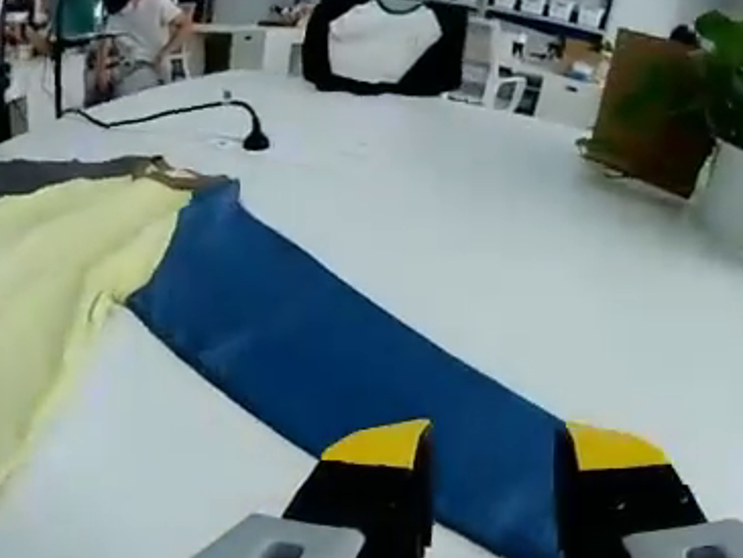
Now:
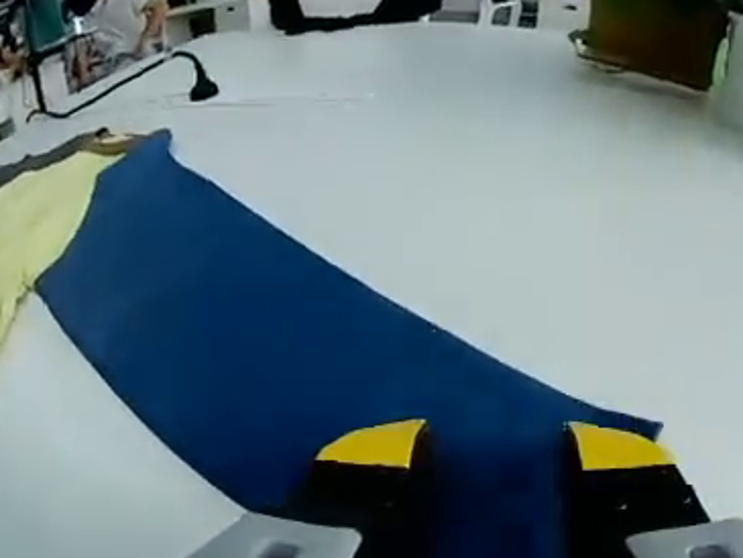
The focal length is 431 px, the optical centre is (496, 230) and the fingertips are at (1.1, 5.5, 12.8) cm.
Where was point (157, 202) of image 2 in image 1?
[234, 250]
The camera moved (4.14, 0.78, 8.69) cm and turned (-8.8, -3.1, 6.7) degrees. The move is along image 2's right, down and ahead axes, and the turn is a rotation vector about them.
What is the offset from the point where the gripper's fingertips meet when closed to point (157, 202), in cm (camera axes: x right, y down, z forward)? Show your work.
Match in image 1: (234, 250)
Lens distortion: too large to triangulate
Depth by eye: about 21.4 cm
Right of the camera: about -21.9 cm
Down from the camera: about -1.8 cm
From the fingertips = (right, down, depth) - fingertips = (-21.9, -1.8, 21.4) - (1.1, 5.5, 12.8) = (-23.0, -7.3, 8.6) cm
If I closed now, would that point be between the fingertips? no
